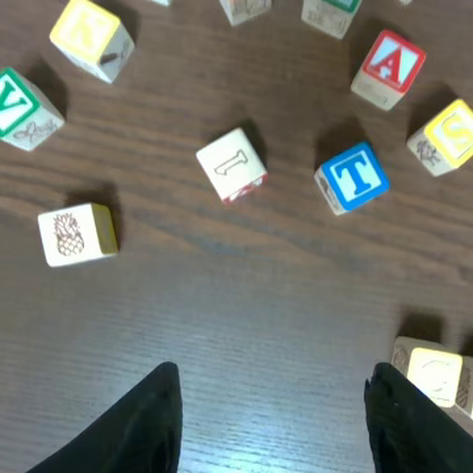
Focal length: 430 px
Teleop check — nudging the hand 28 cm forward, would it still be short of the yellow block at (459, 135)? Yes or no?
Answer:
no
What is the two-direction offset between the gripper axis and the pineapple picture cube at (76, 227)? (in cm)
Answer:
left: 10.6 cm, then down: 2.7 cm
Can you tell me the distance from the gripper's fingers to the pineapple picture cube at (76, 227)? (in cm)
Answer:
~17.9 cm
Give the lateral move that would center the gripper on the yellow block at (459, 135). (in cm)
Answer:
right: 10.8 cm
